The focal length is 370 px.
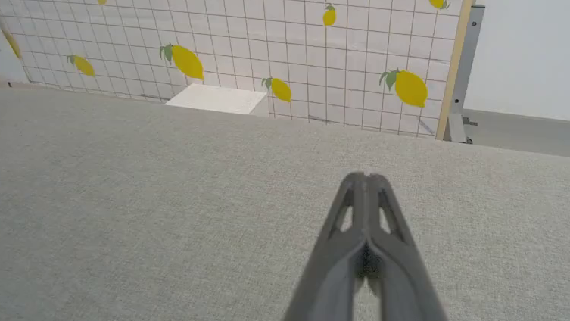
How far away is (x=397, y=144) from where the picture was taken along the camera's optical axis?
1.337 feet

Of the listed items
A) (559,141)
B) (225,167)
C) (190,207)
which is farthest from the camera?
(559,141)

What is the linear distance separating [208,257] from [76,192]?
149 millimetres

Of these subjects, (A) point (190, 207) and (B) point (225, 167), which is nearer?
(A) point (190, 207)

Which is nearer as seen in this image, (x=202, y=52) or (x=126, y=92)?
(x=202, y=52)

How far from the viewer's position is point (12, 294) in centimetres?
27.5

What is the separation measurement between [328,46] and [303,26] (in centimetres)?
7.6

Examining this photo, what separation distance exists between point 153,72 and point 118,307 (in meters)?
0.951

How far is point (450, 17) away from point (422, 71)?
136mm

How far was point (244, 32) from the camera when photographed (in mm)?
940

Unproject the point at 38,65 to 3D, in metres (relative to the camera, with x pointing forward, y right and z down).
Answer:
(1.243, -0.733, -0.288)

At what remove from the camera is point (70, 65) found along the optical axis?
1198 mm

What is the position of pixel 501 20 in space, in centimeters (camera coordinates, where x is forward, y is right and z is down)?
(87.6, 55.7, -36.3)

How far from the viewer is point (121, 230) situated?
31.3 centimetres

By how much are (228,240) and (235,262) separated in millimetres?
22

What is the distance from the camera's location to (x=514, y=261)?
0.840 ft

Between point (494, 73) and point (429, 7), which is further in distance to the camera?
point (494, 73)

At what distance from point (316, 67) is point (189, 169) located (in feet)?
2.055

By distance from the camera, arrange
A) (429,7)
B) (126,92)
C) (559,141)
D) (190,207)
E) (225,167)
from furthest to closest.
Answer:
1. (126,92)
2. (559,141)
3. (429,7)
4. (225,167)
5. (190,207)

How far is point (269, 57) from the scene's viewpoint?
0.958 meters

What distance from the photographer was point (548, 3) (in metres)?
0.815

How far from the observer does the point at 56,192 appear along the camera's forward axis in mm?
358

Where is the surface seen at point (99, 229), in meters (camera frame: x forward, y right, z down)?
(0.316, -0.140, 0.053)
